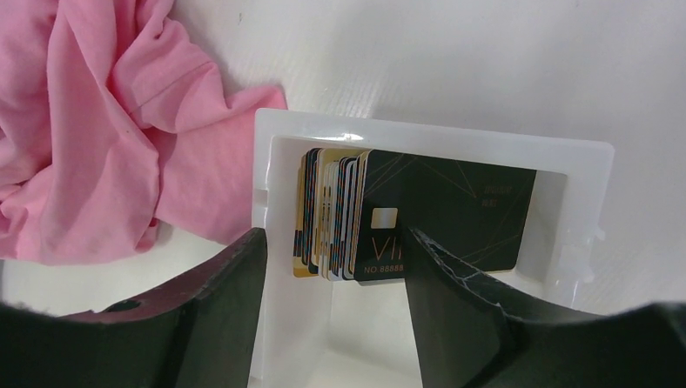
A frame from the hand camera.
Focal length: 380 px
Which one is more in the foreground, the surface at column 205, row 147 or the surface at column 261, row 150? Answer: surface at column 261, row 150
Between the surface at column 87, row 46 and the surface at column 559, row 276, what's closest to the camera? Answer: surface at column 559, row 276
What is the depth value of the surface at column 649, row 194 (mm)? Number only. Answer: 172
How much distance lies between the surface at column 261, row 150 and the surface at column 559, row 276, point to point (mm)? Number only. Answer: 139
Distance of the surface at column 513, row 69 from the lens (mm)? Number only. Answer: 182
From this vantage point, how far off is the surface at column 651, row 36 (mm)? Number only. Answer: 161
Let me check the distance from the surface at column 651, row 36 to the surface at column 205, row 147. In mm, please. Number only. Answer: 244
